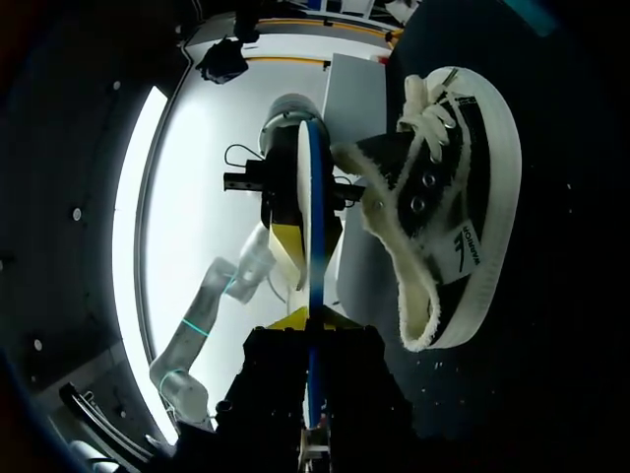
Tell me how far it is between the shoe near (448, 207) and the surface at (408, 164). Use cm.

about 3.7 centimetres

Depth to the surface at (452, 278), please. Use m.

about 0.112 metres

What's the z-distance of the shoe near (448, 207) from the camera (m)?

about 0.107 metres

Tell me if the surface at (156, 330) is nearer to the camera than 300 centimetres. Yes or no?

yes

